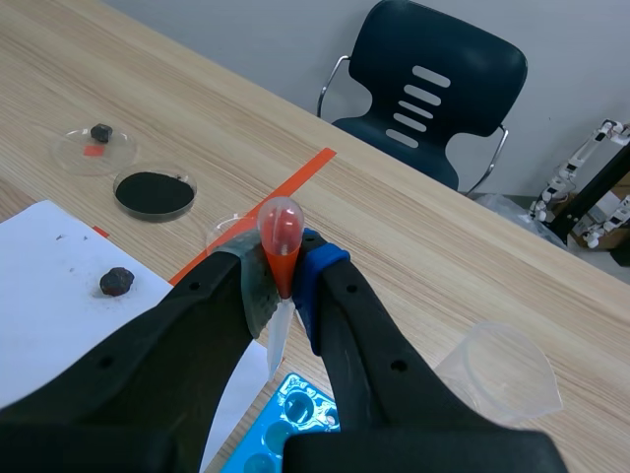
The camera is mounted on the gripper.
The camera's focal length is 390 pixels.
Question: Please report the distance between the lens and the dropper @ x=279, y=231. A rough figure will do. Spell it out.
Answer: One hundred one millimetres

Question: What's the spatial distance between the dropper @ x=279, y=231 and point x=528, y=23? A rough figure will do. Spell it out.
Answer: One thousand four hundred ninety-one millimetres

Question: How far do you reckon point x=254, y=63 is from point x=246, y=242? A rough figure will do. Spell it out.
Answer: One thousand four hundred forty-eight millimetres

Question: I want to know how far point x=459, y=258 is from the camera. A rough figure will do. Spell it out.
Answer: Four hundred ninety-four millimetres

